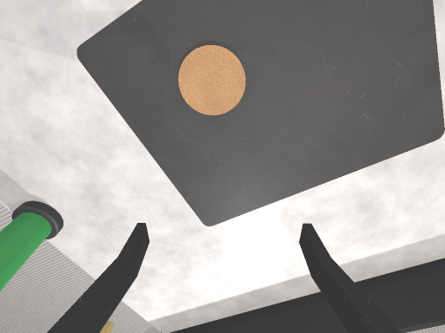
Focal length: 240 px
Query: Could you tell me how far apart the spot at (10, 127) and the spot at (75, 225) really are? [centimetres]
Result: around 22 cm
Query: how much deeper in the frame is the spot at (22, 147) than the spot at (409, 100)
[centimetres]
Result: around 6 cm
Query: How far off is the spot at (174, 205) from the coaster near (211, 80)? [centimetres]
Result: around 25 cm
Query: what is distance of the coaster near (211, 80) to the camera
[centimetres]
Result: around 35 cm
